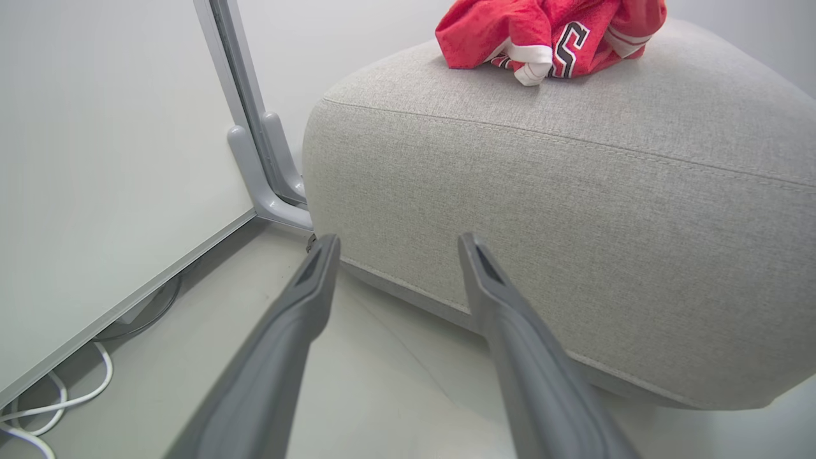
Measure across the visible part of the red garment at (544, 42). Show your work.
Physical size: about 19.9 cm
Edges: (438, 42), (646, 42)
Size in pixels = 646 - 438 = 208 px
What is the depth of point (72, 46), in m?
0.334
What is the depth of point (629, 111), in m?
0.244
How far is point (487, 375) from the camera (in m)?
0.435
